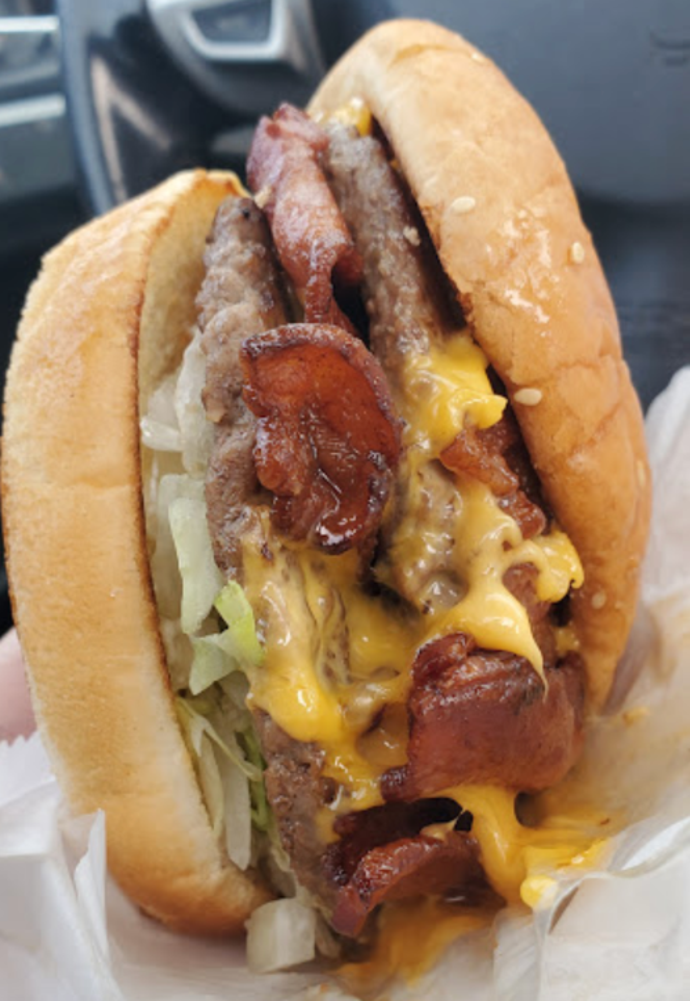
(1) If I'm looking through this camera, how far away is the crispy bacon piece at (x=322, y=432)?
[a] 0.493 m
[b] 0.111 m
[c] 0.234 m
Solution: c
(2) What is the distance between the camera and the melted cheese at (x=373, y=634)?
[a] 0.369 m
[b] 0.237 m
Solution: b
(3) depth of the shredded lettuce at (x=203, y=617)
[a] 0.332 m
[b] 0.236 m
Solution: b
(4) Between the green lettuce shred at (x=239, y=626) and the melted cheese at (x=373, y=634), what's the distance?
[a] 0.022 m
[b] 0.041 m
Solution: a
